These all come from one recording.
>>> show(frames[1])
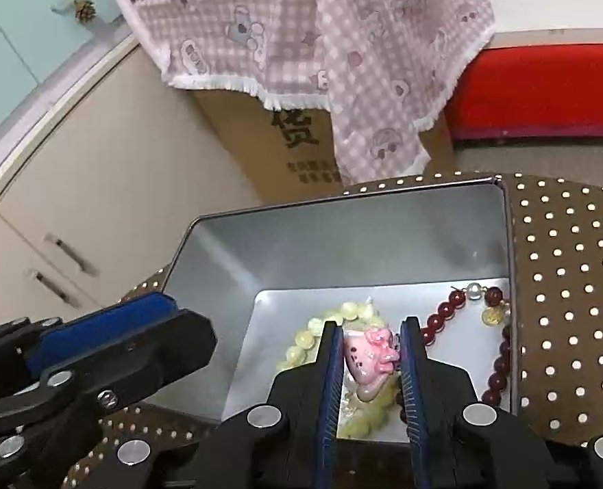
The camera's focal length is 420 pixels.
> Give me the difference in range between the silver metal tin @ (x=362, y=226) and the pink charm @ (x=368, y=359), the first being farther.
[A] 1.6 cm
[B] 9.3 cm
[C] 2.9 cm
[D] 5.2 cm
[D] 5.2 cm
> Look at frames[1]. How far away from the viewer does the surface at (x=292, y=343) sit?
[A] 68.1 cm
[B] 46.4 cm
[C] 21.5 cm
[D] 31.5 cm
[C] 21.5 cm
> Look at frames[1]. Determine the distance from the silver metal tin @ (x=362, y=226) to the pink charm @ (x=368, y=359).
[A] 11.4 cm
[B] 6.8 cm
[B] 6.8 cm
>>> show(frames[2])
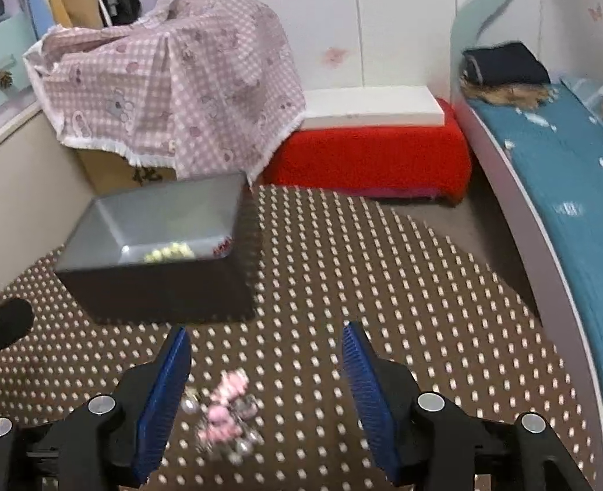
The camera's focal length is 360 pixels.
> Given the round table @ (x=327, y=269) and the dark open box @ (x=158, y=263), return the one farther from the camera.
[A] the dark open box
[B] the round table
[B] the round table
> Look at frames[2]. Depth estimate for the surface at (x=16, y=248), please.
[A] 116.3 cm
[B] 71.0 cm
[B] 71.0 cm
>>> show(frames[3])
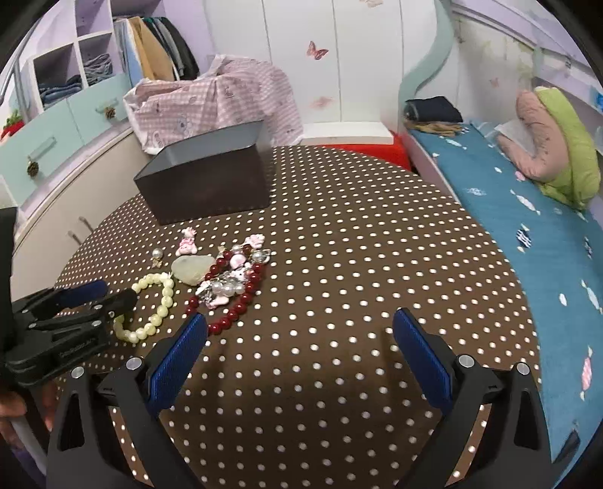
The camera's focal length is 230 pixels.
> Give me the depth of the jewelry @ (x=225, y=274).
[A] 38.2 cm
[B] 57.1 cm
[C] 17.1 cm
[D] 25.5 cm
[C] 17.1 cm
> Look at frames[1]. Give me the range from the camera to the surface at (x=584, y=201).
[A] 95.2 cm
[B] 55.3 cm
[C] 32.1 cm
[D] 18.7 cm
[D] 18.7 cm
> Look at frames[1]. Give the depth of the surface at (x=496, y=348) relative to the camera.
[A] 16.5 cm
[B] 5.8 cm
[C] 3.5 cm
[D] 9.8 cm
[A] 16.5 cm
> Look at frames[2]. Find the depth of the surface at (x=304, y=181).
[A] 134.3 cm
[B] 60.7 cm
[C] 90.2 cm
[A] 134.3 cm
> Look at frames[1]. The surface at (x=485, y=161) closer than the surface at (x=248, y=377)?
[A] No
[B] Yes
[A] No
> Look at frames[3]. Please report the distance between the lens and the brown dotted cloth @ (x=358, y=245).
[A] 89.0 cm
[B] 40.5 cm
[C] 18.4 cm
[C] 18.4 cm
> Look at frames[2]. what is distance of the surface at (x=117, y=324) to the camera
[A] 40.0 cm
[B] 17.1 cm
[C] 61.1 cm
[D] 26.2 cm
[D] 26.2 cm
